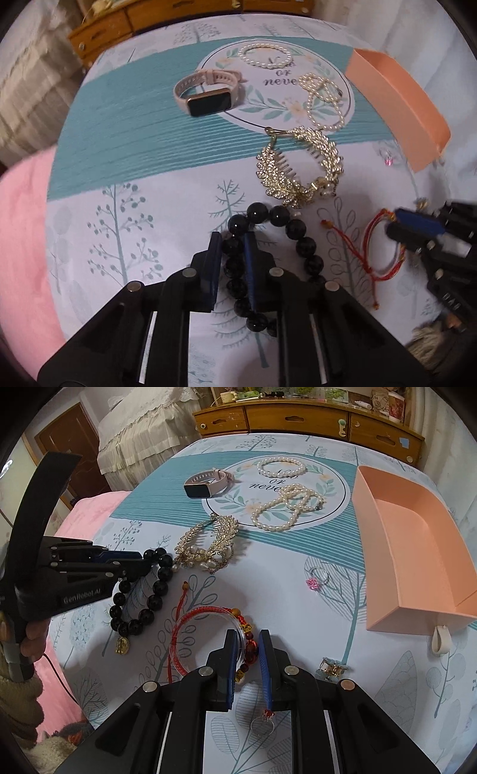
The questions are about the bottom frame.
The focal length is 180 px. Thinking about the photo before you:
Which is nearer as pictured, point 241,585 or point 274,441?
point 241,585

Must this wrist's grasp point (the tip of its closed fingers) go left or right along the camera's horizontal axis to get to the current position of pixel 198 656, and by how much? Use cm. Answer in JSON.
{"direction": "left", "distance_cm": 3.9}

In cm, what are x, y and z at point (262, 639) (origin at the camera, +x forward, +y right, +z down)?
(10.5, 1.0, 2.8)

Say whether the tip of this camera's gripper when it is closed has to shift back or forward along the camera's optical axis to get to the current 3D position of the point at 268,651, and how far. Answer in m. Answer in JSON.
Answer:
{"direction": "back", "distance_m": 0.039}

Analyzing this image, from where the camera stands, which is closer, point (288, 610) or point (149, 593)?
point (288, 610)

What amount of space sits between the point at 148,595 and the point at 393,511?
302mm

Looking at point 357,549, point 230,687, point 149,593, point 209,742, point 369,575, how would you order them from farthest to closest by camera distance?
point 149,593
point 357,549
point 369,575
point 209,742
point 230,687

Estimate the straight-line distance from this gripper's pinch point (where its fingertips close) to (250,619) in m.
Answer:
0.018

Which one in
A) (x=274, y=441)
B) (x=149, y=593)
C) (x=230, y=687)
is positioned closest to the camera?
(x=230, y=687)

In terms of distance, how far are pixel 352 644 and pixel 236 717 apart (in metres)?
0.099

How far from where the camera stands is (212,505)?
212 millimetres

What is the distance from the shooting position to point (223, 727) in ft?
0.345

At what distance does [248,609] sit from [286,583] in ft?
0.122

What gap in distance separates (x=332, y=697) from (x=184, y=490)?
12.28 inches

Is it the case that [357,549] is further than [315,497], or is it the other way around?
[315,497]

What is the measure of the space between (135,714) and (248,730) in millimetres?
86

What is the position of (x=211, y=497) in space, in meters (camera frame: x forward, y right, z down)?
(0.222, -0.047, -0.130)

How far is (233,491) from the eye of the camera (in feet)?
0.713

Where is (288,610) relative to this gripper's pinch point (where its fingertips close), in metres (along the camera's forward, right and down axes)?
(0.006, 0.031, -0.023)

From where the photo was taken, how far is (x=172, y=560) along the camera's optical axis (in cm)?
17.5

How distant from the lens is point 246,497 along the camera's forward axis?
0.679 ft

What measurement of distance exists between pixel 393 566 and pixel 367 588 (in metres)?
0.047

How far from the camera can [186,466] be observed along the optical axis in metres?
0.304

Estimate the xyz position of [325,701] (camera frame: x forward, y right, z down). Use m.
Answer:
(0.063, 0.034, 0.047)

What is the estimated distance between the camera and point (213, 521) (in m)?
0.195

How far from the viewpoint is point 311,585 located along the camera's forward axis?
0.454ft

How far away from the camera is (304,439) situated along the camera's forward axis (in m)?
0.285
